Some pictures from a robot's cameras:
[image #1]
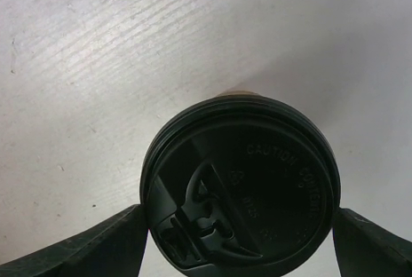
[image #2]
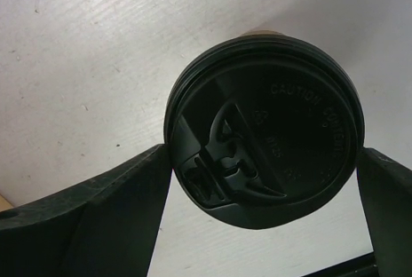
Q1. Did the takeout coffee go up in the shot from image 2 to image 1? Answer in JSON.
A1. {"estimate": "no"}

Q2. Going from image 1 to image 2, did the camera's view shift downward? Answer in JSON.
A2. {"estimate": "yes"}

